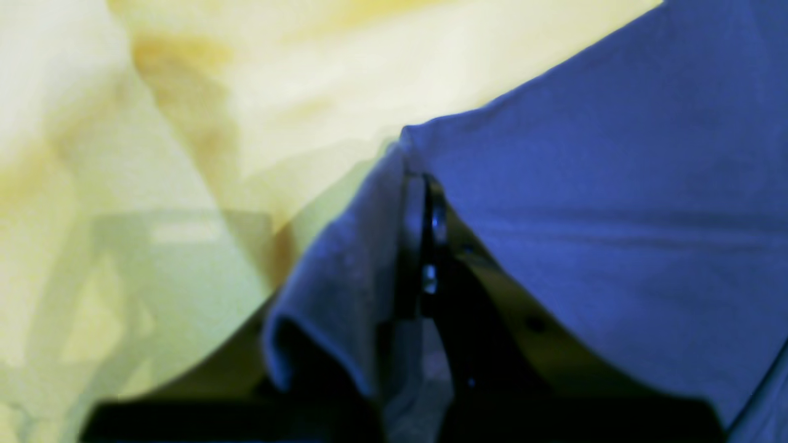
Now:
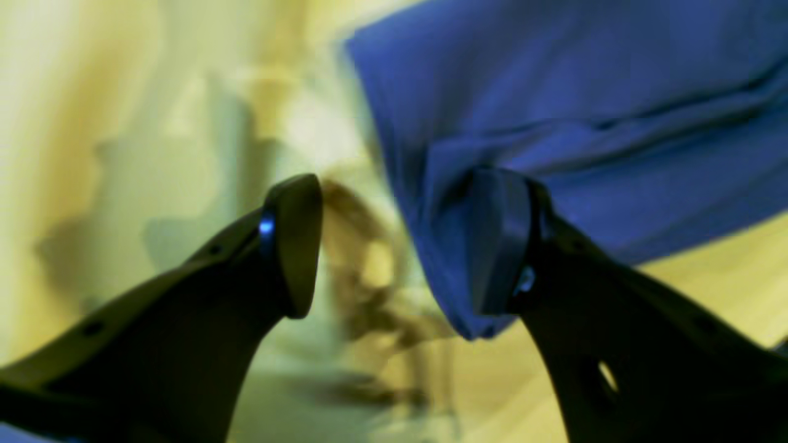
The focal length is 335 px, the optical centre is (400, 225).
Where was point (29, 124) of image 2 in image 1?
out of view
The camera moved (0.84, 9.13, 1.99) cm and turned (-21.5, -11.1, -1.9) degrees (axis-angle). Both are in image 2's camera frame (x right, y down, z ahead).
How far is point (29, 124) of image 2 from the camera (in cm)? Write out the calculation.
Match in image 1: out of view, so can't triangulate
Depth by eye ≈ 12.6 cm
